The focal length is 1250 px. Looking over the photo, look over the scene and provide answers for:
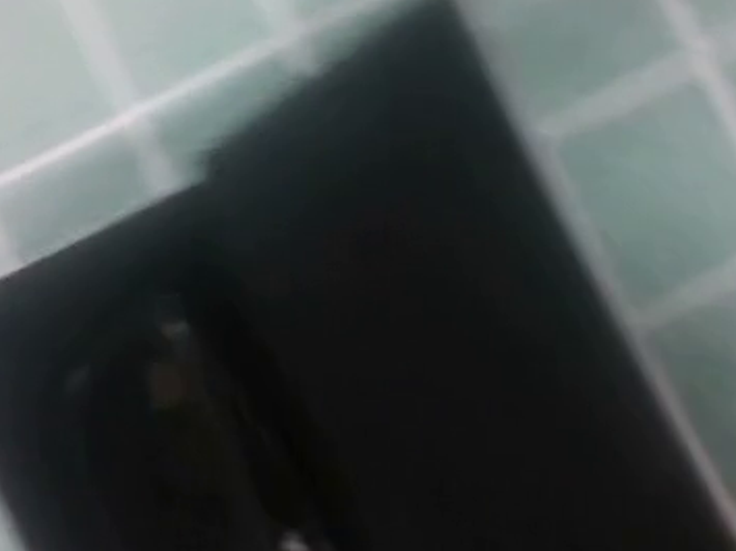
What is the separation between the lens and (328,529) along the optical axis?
0.253 meters

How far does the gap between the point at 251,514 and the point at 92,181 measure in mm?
96

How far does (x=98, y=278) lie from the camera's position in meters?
0.265

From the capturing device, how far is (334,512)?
0.832 ft

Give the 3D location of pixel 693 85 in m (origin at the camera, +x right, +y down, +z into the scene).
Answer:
(0.076, -0.044, 0.293)

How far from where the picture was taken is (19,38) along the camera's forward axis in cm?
31.0

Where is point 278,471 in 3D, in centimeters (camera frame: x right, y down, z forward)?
(-1.8, 4.0, 25.6)

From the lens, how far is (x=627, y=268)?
0.289 meters

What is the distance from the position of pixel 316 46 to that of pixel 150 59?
40 millimetres

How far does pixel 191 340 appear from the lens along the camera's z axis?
0.261 m

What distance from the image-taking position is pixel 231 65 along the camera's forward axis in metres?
0.304

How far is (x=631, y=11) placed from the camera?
0.297 m

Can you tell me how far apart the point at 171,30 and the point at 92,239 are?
65 mm

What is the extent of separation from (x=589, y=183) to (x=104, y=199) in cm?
11.5

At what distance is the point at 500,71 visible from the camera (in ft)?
0.977

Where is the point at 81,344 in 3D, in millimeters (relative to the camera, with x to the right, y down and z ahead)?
(-60, 15, 264)

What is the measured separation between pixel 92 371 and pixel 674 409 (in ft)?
0.424

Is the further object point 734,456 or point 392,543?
point 734,456

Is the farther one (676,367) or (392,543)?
(676,367)

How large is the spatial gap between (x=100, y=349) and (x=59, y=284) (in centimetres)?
1.6

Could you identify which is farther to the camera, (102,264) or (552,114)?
(552,114)
